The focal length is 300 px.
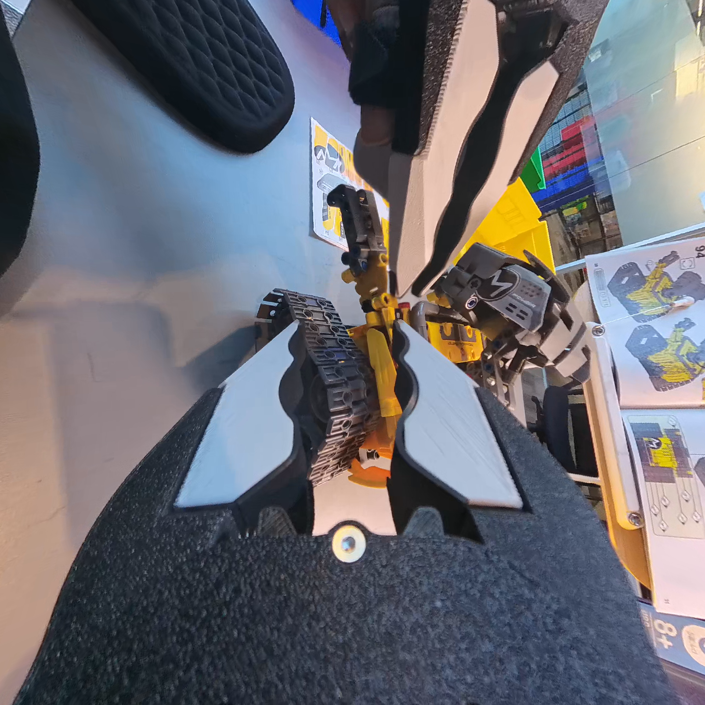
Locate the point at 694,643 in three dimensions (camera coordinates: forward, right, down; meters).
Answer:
(0.394, 0.455, 0.387)

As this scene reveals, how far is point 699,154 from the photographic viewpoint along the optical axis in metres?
3.025

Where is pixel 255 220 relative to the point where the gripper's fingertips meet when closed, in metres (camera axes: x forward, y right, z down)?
(0.076, -0.075, -0.088)

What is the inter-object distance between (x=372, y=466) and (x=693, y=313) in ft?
1.258

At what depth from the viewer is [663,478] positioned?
0.927 ft

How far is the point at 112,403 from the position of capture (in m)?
0.150

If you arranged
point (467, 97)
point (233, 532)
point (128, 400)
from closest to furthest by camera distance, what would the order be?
point (233, 532) → point (467, 97) → point (128, 400)

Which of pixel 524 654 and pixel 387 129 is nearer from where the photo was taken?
pixel 524 654

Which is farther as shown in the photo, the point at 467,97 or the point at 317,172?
the point at 317,172

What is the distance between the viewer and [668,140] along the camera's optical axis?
321.5cm

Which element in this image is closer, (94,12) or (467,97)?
(467,97)

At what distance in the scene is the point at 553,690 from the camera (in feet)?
0.123

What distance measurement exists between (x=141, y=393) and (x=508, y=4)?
0.225 meters

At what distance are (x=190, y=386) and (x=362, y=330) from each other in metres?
0.109

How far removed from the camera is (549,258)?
56.3 cm

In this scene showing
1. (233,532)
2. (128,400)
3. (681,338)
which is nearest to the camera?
(233,532)

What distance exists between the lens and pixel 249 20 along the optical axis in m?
0.230

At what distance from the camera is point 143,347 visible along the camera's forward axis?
163mm

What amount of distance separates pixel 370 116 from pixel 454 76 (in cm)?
3.2

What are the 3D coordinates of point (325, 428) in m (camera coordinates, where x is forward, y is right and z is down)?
(0.153, -0.014, 0.039)

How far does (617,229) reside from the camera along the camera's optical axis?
366.4cm

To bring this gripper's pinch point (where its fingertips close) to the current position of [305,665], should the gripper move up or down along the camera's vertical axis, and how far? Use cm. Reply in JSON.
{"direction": "down", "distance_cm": 5.6}

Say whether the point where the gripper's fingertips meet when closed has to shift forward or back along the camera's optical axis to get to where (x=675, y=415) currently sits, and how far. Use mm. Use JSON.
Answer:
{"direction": "forward", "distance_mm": 142}

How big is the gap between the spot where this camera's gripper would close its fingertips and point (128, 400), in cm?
12.4

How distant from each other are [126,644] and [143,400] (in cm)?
14.5

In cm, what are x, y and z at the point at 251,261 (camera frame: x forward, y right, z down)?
(22.0, -7.5, -6.8)

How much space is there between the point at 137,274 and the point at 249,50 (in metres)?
0.201
